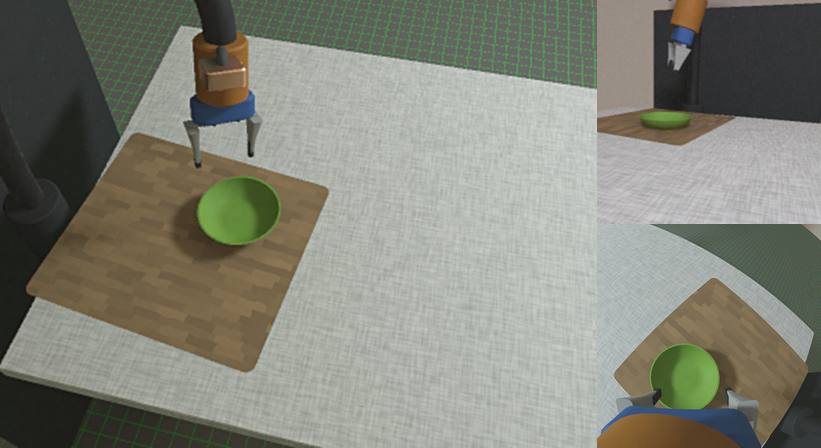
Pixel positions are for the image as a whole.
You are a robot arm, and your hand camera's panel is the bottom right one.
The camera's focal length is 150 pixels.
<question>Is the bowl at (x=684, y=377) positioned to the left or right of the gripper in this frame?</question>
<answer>left</answer>
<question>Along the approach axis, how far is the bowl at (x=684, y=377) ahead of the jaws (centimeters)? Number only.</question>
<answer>12.9</answer>
